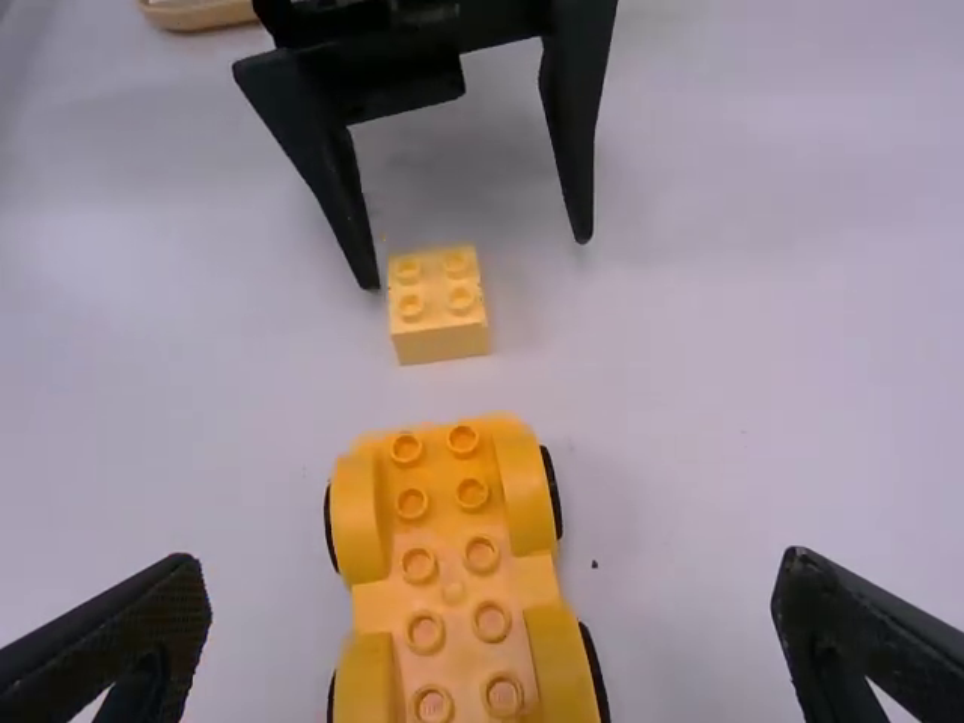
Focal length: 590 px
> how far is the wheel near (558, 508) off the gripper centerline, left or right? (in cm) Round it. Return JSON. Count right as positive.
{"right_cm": 2}
